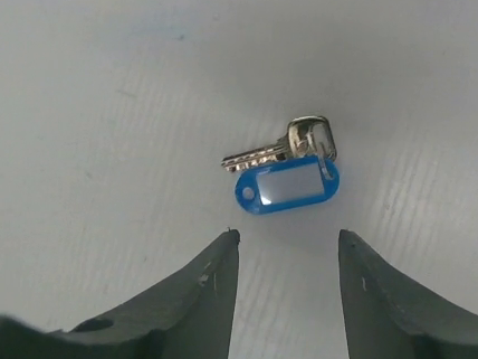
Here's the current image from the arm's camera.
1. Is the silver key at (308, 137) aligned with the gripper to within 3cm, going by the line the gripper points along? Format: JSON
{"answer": true}
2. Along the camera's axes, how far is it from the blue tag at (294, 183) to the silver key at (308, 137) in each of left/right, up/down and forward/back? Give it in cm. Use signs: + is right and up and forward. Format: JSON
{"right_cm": 0.7, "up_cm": 2.1, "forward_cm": -0.2}
